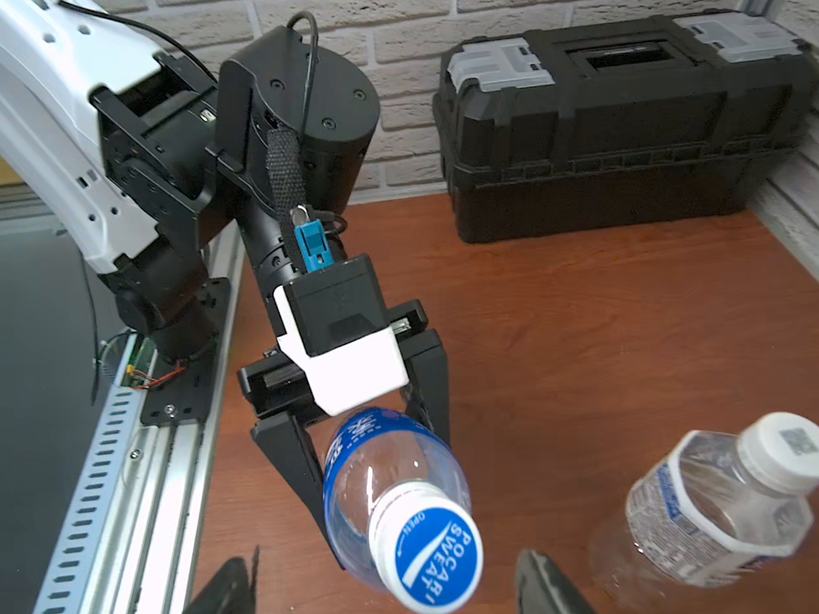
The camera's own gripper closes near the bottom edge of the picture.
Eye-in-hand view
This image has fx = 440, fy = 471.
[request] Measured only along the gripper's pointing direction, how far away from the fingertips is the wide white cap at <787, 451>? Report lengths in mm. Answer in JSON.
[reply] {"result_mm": 88}
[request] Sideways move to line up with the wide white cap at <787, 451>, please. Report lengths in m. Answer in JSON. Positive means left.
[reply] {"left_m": -0.172}
